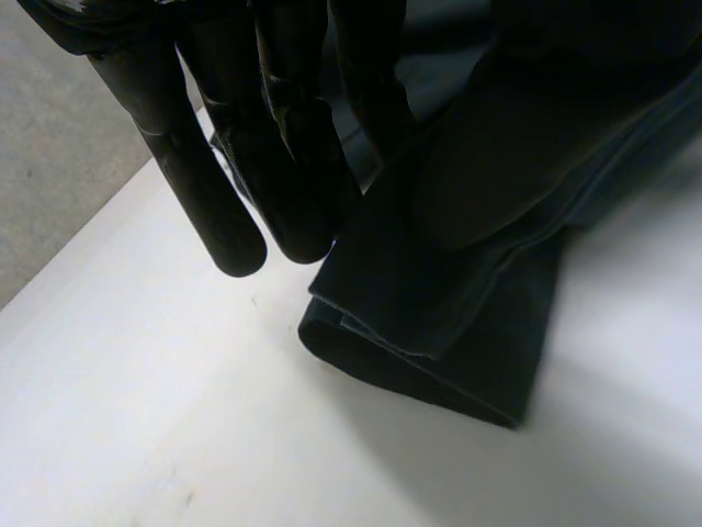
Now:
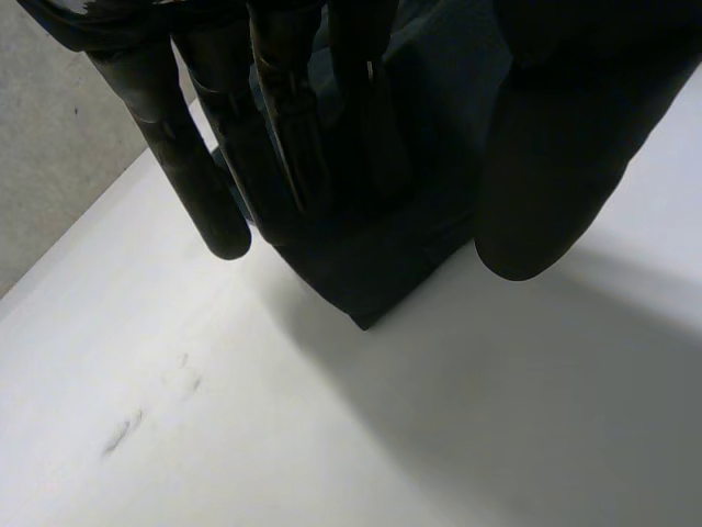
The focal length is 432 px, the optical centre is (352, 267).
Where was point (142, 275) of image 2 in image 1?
[117, 368]
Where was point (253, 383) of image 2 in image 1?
[242, 503]
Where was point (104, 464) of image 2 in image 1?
out of view
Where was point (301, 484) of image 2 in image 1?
out of view
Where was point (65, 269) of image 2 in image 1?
[25, 343]
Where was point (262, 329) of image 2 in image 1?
[246, 448]
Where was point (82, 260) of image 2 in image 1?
[45, 336]
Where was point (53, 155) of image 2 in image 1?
[4, 217]
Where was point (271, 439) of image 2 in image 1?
out of view
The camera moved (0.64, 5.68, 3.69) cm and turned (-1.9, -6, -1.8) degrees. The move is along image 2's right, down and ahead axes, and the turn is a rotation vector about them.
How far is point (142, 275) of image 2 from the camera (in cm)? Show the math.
Same point in image 1: (117, 368)
Lens distortion: small
With the camera's turn undone = (117, 368) rotated by (1.9, 6, 1.8) degrees = (171, 342)
Parallax in y = 342 - 275 = 67 px
Pixels from centre = 342 - 267 = 75 px
Depth = (focal length * move down - pixels from centre * move ahead) / parallax = (432 * 5.68 - 75 * 3.69) / 67 = (2453.76 - 276.75) / 67 = 2177.01 / 67 = 32.5 cm
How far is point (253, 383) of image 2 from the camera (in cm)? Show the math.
Same point in image 1: (242, 503)
Lens distortion: small
With the camera's turn undone = (242, 503) rotated by (1.9, 6, 1.8) degrees = (284, 477)
Parallax in y = 477 - 383 = 94 px
Pixels from centre = 477 - 267 = 210 px
Depth = (focal length * move down - pixels from centre * move ahead) / parallax = (432 * 5.68 - 210 * 3.69) / 94 = (2453.76 - 774.9) / 94 = 1678.86 / 94 = 17.9 cm
